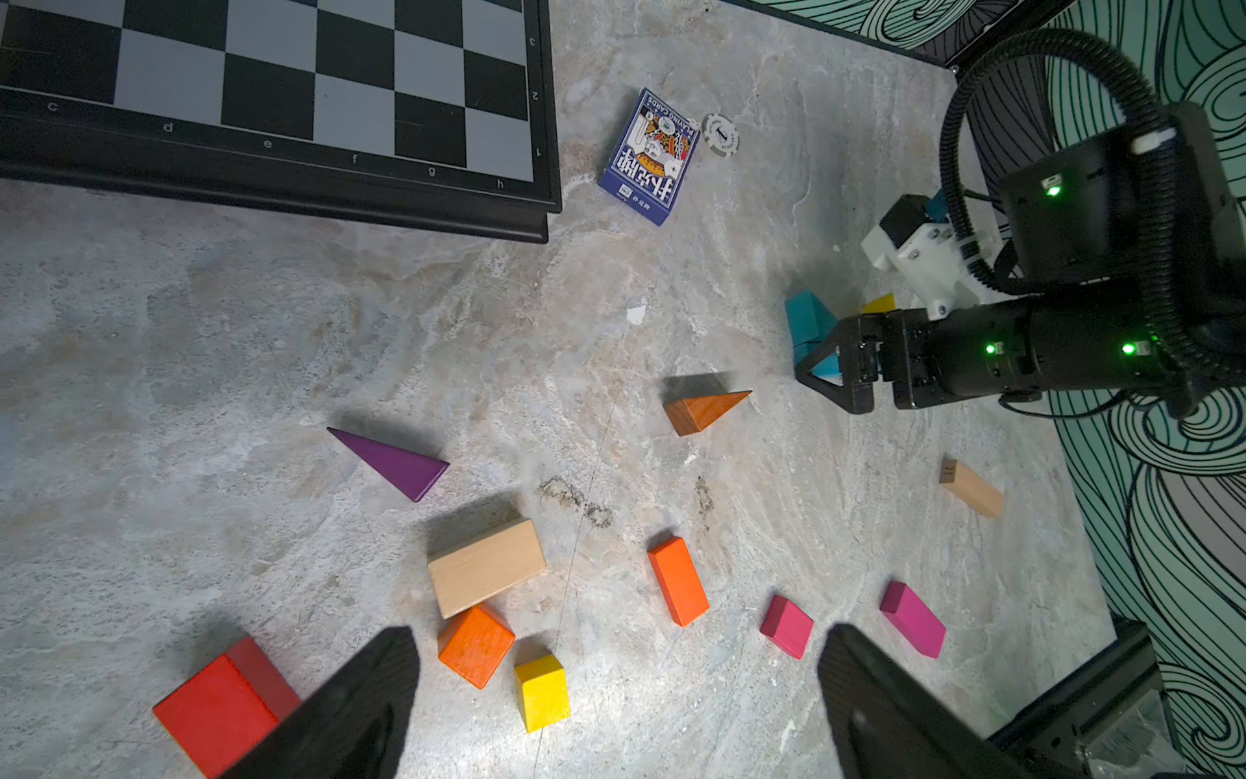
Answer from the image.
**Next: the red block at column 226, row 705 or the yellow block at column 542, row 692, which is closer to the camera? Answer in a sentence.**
Measured from the camera, the closer of the red block at column 226, row 705 and the yellow block at column 542, row 692 is the red block.

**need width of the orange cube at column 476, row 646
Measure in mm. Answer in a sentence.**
The estimated width of the orange cube at column 476, row 646 is 33 mm.

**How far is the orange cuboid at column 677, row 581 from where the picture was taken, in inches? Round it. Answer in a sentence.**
The orange cuboid at column 677, row 581 sits 12 in from the camera.

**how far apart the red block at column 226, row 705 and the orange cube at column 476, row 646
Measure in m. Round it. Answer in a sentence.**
A straight line from the red block at column 226, row 705 to the orange cube at column 476, row 646 would be 0.10 m long.

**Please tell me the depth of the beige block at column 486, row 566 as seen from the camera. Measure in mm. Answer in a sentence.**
The beige block at column 486, row 566 is at a depth of 238 mm.

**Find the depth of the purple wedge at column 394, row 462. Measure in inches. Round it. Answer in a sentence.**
Relative to the camera, the purple wedge at column 394, row 462 sits at a depth of 9 in.

